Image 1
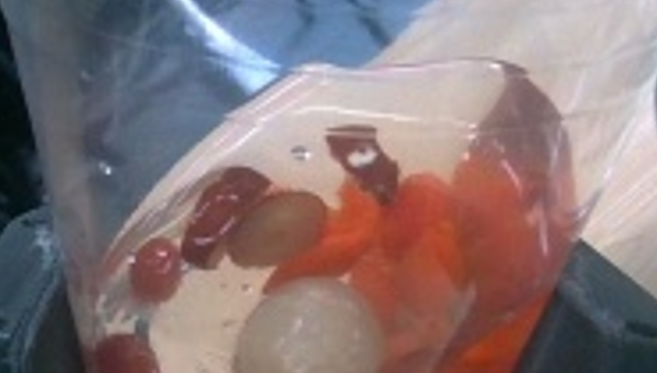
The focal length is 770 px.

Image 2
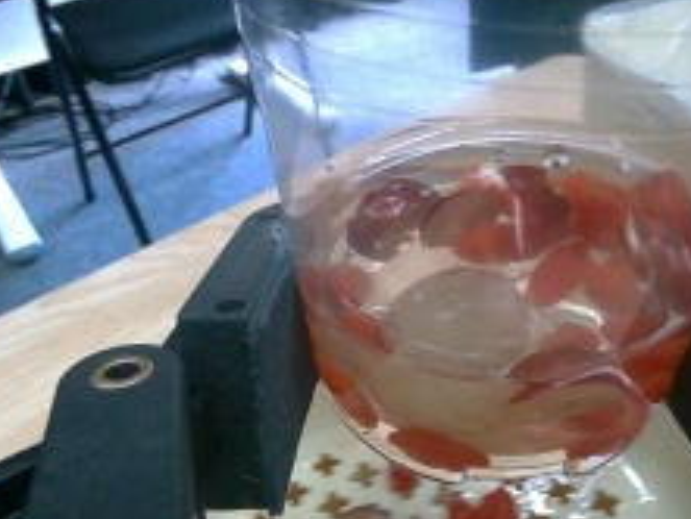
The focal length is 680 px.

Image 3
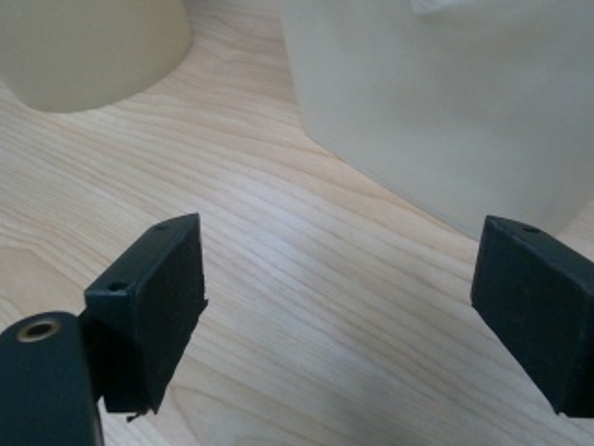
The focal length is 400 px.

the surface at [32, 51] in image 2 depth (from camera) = 163.0 cm.
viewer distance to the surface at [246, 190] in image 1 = 7.0 cm.
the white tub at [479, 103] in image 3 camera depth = 12.3 cm.
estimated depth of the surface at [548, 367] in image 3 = 7.4 cm.
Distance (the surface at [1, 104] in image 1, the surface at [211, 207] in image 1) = 176.2 cm.
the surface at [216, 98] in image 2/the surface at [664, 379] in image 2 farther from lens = The surface at [216, 98] in image 2.
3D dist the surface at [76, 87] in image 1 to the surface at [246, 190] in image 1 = 1.8 cm.
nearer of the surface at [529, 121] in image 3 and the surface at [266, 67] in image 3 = The surface at [529, 121] in image 3.
